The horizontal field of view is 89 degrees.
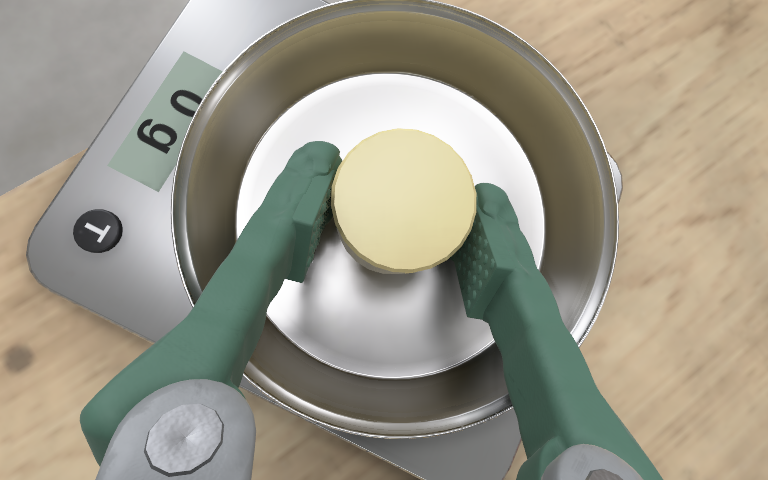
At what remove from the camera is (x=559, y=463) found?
0.063m

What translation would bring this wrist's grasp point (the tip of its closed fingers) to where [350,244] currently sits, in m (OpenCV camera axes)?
(-0.014, 0.014, -0.025)

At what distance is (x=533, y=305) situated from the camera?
0.096 m

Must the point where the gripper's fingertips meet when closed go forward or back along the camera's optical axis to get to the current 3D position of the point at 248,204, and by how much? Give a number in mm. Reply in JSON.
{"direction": "forward", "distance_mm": 19}

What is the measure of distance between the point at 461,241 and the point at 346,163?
0.040m

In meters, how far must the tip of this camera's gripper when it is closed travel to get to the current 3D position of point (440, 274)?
0.039

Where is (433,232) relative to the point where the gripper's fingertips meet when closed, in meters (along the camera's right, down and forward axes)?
(0.009, 0.011, -0.023)

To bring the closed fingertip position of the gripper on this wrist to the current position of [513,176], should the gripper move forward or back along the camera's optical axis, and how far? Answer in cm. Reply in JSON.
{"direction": "forward", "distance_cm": 3.1}

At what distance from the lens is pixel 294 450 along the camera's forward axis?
6.75 inches

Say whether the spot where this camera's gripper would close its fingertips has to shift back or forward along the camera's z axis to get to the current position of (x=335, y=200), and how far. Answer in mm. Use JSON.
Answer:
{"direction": "back", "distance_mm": 24}

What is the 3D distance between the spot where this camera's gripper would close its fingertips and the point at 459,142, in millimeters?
50

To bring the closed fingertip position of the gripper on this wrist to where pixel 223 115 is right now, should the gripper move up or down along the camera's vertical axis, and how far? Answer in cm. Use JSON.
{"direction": "up", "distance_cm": 3.0}

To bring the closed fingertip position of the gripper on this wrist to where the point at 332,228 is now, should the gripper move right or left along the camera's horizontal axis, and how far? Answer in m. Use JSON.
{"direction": "left", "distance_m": 0.026}

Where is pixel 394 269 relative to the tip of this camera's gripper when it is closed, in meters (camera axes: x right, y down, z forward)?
(-0.002, 0.021, -0.024)

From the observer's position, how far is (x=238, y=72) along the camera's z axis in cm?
13.2

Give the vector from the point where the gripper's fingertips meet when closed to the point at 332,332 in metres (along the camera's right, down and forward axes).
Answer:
(-0.025, 0.049, 0.015)

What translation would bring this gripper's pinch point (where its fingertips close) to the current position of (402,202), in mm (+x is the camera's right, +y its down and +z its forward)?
(1, 2, -23)

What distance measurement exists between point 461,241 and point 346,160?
0.134 feet

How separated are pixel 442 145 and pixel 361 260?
0.043 metres

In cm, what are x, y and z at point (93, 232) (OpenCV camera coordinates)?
(-11.7, -0.3, 15.6)
